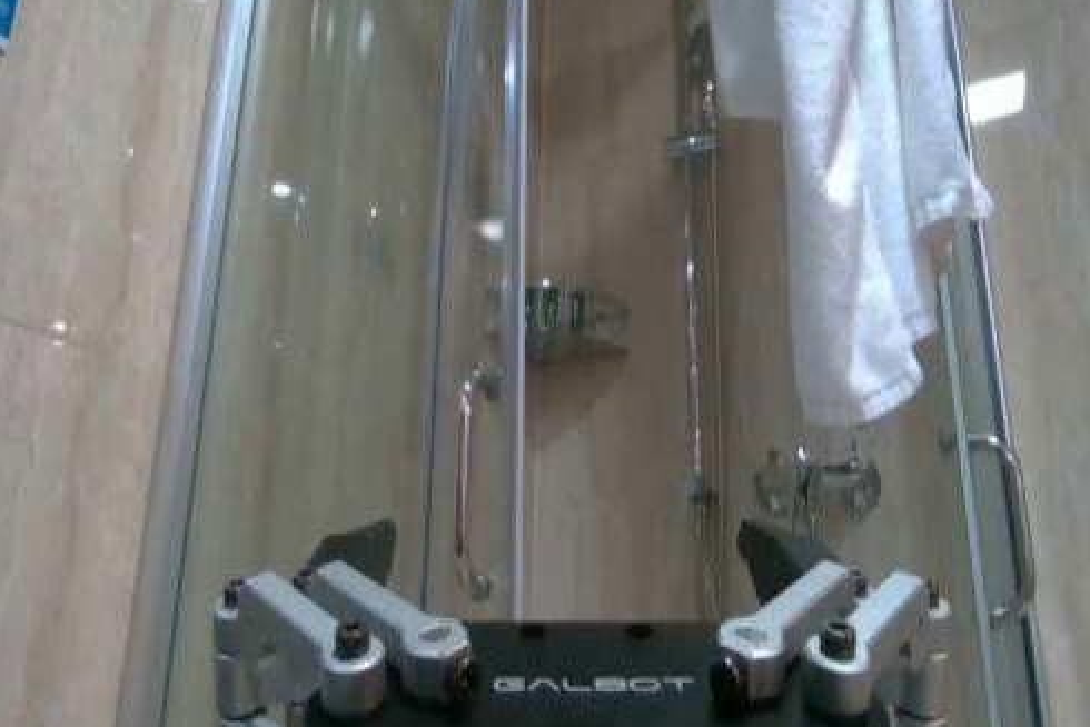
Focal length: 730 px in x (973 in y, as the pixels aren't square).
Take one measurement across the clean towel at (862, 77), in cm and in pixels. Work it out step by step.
True size ≈ 22.6 cm
Edge pixels: (724, 101), (948, 63)
Apparent size = √((948 − 724)² + (101 − 63)²) = 227 px
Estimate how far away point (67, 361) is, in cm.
78.1
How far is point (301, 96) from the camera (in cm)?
104.7
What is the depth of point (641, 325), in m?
1.563
